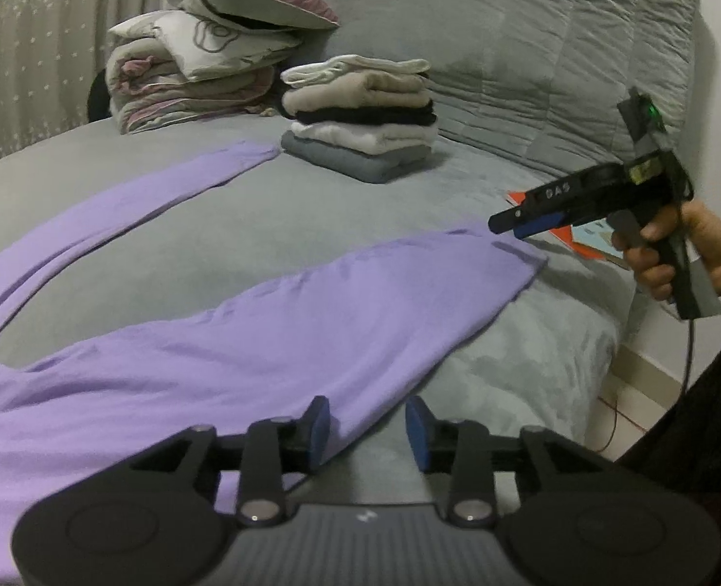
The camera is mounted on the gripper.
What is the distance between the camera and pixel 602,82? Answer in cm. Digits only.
45.3
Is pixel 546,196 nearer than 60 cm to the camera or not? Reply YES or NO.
YES
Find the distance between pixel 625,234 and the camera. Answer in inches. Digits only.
9.5
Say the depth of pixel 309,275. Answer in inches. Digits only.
10.0
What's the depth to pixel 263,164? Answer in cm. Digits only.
49.1
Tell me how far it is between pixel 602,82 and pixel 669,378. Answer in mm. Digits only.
733
